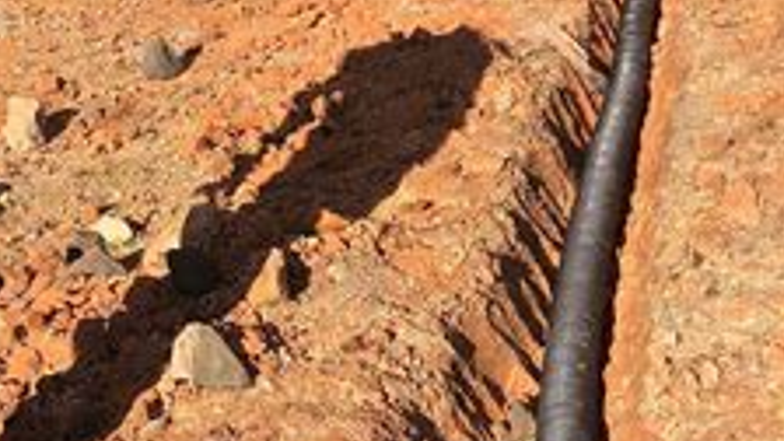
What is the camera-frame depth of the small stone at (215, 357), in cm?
441.0
